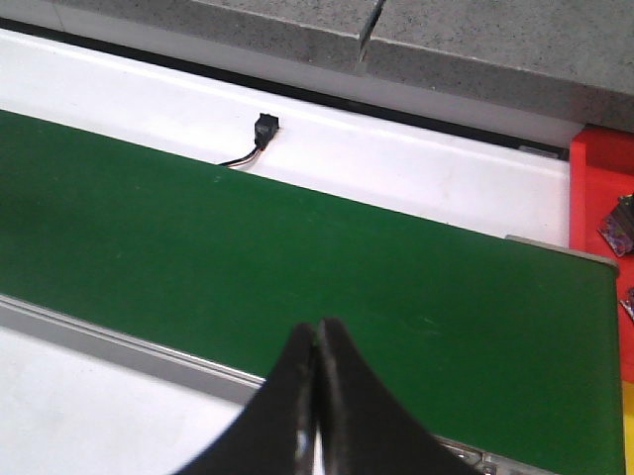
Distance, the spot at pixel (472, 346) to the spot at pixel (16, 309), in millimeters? ~287 millimeters
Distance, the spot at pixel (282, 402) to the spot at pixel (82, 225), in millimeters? ~311 millimeters
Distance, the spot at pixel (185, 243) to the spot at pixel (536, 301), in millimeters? ~237 millimeters
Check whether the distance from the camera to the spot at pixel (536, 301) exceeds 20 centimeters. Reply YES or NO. YES
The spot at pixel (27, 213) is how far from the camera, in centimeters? ~34.8 centimeters
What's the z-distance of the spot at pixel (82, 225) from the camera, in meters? ~0.343 meters
